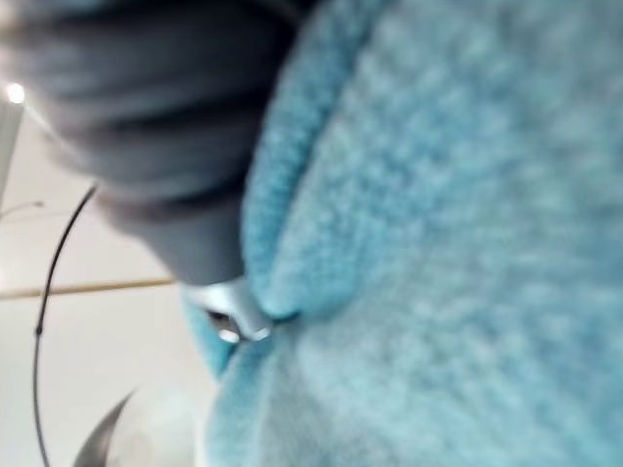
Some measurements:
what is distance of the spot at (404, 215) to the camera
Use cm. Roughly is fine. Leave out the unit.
5

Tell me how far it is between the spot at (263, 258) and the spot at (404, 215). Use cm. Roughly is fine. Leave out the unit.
3

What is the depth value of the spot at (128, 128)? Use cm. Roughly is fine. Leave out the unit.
5

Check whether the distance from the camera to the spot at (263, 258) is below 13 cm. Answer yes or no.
Yes.

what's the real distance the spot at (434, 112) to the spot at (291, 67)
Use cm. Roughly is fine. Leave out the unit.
3

